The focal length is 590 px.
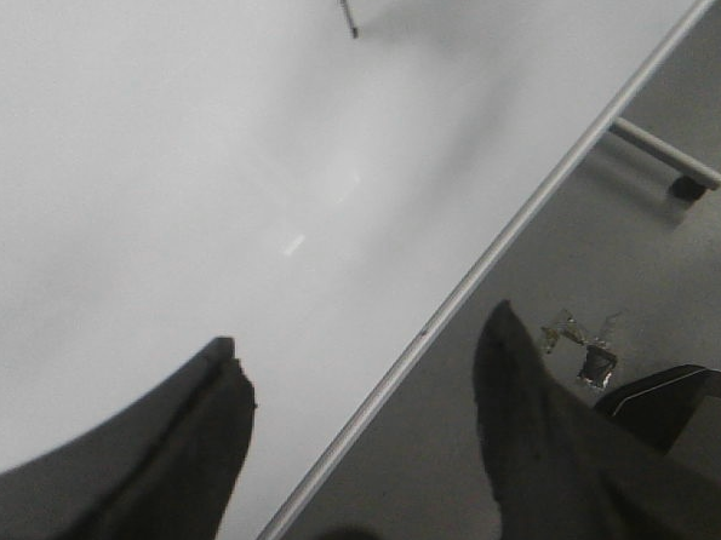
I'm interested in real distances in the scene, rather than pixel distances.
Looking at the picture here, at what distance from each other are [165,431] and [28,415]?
251 millimetres

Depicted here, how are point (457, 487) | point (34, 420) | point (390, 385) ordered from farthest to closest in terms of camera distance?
point (457, 487) → point (390, 385) → point (34, 420)

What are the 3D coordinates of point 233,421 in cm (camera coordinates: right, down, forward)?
(-2.2, 2.7, 10.6)

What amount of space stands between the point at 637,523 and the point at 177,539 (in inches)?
2.31

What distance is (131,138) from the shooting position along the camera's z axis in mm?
275

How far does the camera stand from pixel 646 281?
1.14 meters

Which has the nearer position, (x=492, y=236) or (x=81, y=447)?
(x=81, y=447)

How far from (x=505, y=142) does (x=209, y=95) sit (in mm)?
226

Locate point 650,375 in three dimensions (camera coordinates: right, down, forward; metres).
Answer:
(0.512, 0.187, 1.064)

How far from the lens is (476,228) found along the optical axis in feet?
1.44

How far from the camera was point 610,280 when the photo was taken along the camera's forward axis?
3.772ft

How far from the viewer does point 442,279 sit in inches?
17.19

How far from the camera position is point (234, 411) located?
106mm

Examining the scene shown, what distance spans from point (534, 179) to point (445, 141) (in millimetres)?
106

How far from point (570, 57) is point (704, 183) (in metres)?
0.86

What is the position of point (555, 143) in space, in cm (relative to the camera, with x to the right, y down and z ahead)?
(15.2, -9.9, 46.0)

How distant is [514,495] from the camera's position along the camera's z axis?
0.320ft

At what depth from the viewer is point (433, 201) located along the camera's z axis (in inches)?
15.93

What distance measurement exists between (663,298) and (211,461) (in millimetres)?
1189

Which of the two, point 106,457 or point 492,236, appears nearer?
point 106,457

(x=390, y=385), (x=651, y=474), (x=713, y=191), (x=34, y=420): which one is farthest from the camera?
(x=713, y=191)

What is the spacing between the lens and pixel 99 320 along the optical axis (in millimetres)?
296

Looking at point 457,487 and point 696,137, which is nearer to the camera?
point 457,487
